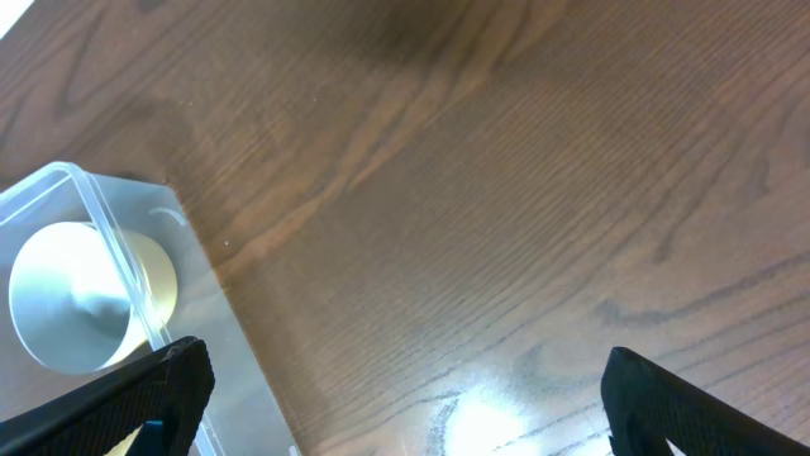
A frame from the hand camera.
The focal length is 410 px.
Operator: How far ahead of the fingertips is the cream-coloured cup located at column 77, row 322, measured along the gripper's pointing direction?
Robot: About 21.5 cm along the axis.
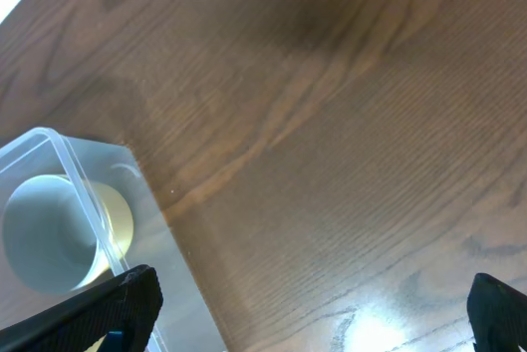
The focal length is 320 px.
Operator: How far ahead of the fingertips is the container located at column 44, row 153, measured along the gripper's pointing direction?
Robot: About 21.2 cm along the axis.
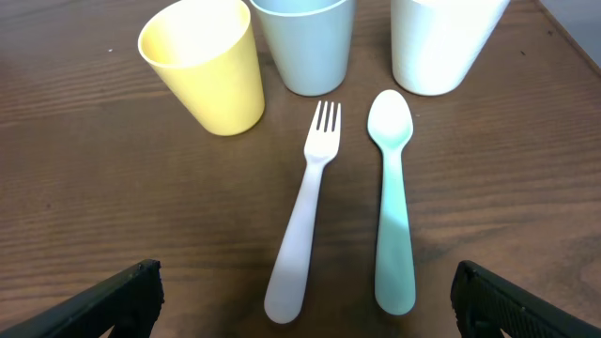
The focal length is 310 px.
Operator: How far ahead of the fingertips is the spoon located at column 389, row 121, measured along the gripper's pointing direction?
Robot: About 15.7 cm along the axis.
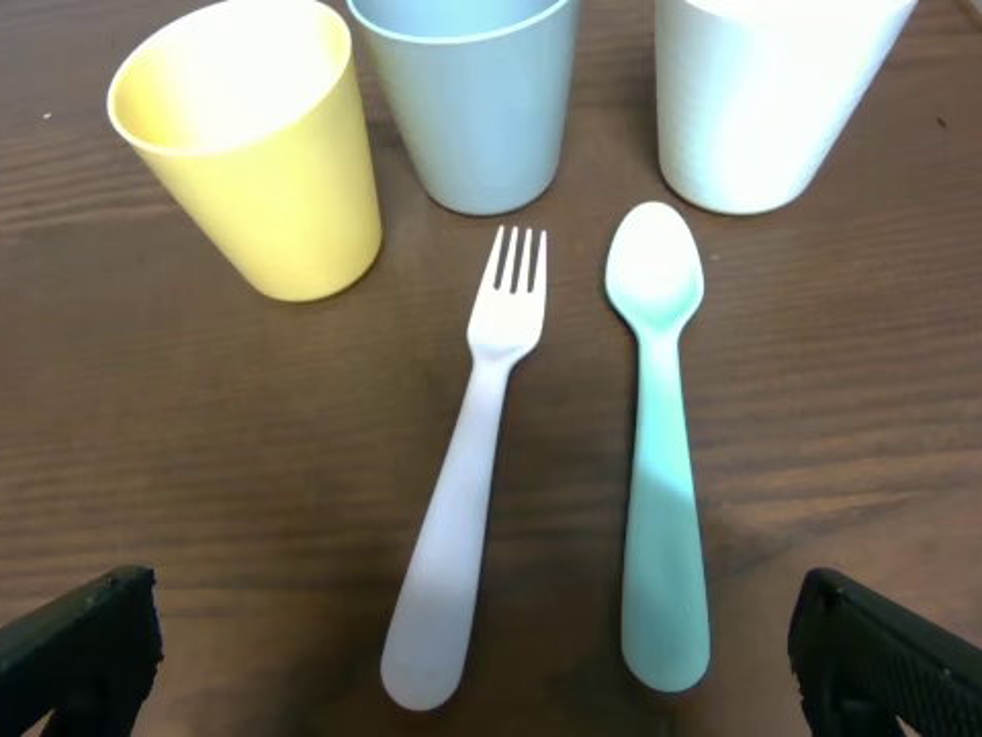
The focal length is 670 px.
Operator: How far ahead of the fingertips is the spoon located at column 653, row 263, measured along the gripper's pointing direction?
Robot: About 16.0 cm along the axis.
